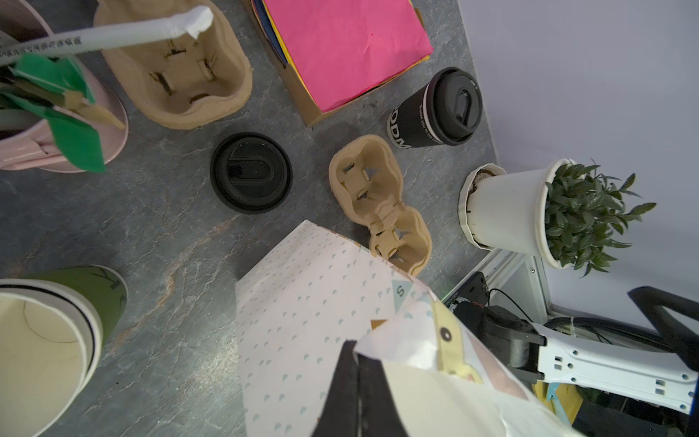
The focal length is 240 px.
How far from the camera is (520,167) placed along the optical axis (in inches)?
20.85

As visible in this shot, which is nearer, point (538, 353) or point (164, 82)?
point (164, 82)

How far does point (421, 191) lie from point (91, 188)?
42.4cm

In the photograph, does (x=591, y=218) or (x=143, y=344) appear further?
(x=591, y=218)

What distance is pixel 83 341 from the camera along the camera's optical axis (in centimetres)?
14.7

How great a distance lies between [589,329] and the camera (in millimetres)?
599

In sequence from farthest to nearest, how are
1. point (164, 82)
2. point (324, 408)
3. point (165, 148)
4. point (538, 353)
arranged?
1. point (538, 353)
2. point (165, 148)
3. point (164, 82)
4. point (324, 408)

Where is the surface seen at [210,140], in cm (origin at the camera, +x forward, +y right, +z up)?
(28.2, -16.3, 8.1)

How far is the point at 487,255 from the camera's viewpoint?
525mm

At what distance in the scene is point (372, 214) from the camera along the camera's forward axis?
0.336 meters

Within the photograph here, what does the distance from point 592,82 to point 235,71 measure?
531 mm

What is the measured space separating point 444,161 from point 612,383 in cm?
36.3

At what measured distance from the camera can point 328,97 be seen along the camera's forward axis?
0.957 feet

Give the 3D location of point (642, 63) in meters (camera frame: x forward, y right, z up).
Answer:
(0.349, 0.414, 0.204)

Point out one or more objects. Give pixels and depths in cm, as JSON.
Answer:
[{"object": "potted plant", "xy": [510, 212], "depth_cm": 39.6}]

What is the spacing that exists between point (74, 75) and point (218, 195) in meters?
0.191

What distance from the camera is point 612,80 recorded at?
37.8 cm

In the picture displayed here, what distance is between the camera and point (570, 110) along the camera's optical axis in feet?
1.414
